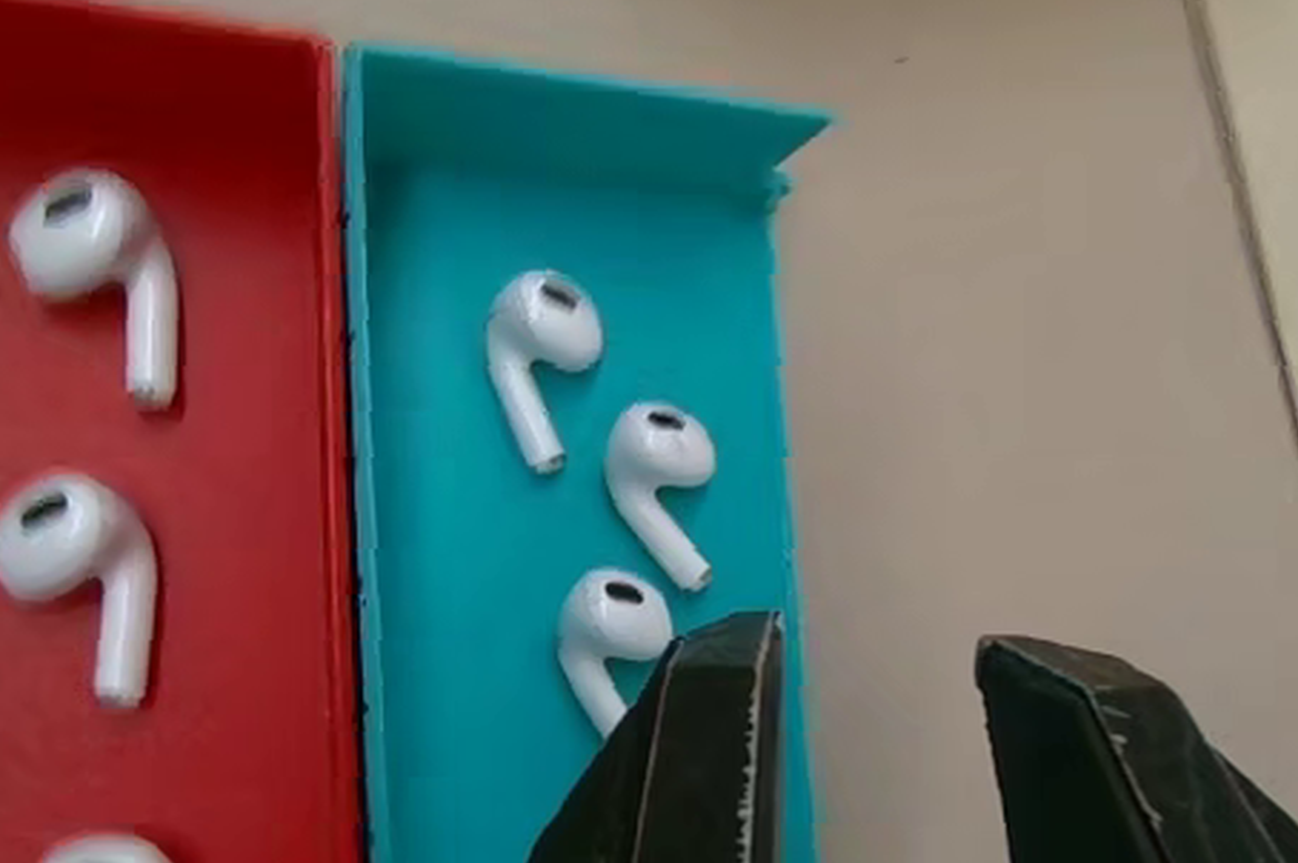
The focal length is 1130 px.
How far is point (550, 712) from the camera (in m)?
0.175
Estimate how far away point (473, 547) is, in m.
0.174
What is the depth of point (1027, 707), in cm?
8.9
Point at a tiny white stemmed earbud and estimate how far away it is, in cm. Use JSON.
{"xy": [544, 321], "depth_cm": 17.7}
